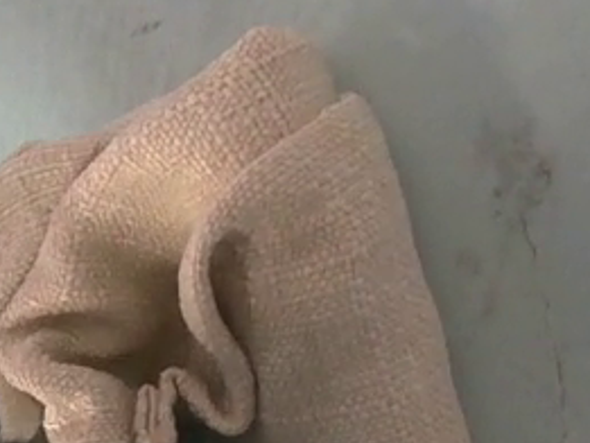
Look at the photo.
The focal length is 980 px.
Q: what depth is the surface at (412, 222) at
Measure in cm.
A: 12.1 cm
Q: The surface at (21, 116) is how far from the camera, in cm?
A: 17.7 cm
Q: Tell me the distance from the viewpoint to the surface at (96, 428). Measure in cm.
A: 12.1 cm
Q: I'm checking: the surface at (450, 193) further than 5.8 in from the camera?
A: nope
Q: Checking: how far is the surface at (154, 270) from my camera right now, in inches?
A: 4.9 in
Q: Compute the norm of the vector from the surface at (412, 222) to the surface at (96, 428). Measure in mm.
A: 47 mm
